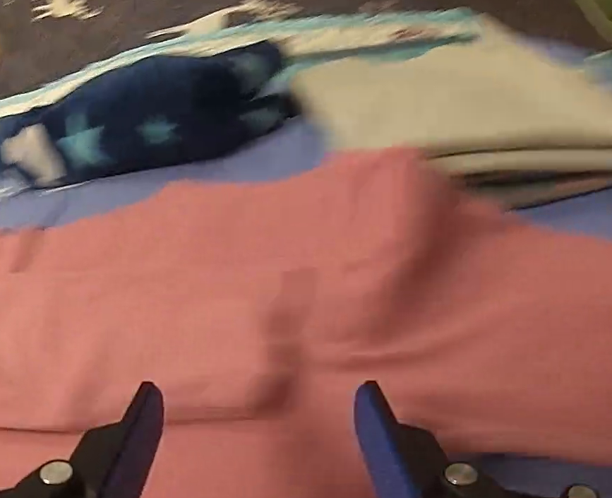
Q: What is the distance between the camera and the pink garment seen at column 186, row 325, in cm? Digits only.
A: 20
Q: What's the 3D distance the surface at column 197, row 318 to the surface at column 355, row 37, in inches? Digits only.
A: 26
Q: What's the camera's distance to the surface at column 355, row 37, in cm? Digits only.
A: 70
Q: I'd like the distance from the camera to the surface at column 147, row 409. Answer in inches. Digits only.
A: 4
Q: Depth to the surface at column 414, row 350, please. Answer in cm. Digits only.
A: 17
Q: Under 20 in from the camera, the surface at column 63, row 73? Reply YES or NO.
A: NO.
